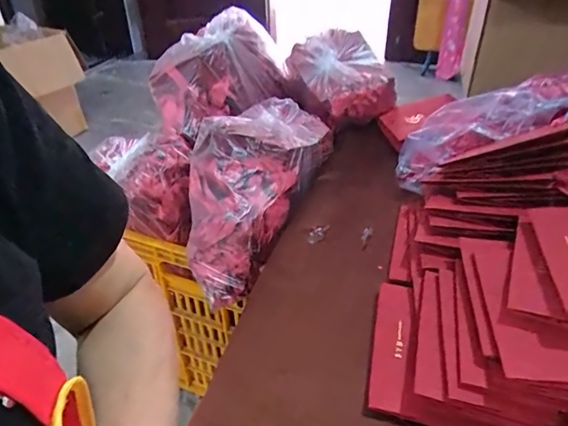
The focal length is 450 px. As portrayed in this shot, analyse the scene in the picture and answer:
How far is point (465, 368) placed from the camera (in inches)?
13.60

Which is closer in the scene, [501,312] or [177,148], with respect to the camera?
[501,312]

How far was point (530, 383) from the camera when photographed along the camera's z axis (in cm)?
31.8

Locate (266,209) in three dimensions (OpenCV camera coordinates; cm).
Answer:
(-2.3, -0.4, 59.0)

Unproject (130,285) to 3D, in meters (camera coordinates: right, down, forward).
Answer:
(-0.105, 0.050, 0.308)

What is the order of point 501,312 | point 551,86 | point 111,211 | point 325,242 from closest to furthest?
point 111,211 → point 501,312 → point 325,242 → point 551,86

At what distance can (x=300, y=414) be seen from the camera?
375 millimetres

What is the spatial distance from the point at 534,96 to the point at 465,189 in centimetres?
22.9

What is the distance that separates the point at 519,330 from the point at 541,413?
0.058 metres

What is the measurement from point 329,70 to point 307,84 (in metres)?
0.046

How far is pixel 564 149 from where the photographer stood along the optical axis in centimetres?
46.3

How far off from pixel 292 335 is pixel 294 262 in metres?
0.108

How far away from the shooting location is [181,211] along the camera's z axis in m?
0.736

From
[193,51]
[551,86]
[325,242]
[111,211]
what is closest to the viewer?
[111,211]

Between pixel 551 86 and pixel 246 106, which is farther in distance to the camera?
pixel 246 106

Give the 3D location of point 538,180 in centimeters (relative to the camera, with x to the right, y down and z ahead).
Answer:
(26.6, -3.4, 47.2)

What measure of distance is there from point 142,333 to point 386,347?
22.4 centimetres

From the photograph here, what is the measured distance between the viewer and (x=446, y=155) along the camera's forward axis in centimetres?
61.7

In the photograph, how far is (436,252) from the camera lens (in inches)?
18.47

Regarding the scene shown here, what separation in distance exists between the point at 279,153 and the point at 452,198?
0.227 metres

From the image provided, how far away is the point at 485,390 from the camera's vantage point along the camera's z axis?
12.98 inches

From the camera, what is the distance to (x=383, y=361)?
1.316ft

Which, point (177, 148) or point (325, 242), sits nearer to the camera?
point (325, 242)
